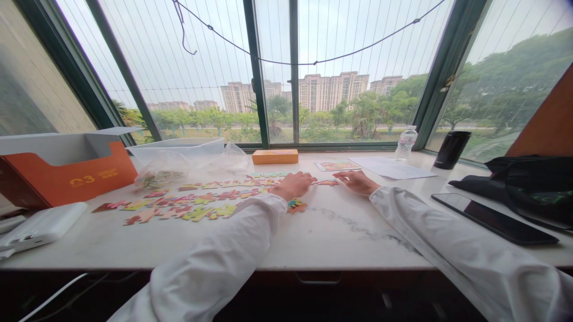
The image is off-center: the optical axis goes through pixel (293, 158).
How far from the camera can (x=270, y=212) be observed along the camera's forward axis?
0.268 metres

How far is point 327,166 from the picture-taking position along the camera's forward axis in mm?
655

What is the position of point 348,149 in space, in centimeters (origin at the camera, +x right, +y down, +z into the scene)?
(35.7, -7.5, 92.3)

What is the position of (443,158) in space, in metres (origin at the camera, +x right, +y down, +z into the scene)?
(0.647, -0.001, 0.610)

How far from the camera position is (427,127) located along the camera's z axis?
2.854 feet

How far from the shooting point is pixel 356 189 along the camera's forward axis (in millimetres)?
396

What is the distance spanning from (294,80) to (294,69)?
0.059 metres

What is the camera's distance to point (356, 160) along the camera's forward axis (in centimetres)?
73.3

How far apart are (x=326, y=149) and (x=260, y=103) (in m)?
0.529

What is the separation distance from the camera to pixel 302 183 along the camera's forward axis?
37.3cm

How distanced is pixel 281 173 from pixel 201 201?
11.22 inches

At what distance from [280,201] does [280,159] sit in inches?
16.49

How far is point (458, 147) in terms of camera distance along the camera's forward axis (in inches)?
22.57

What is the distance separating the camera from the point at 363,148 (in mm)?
924

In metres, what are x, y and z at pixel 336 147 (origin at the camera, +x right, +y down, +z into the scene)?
(0.275, -0.095, 0.913)

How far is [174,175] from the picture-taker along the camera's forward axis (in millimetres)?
533
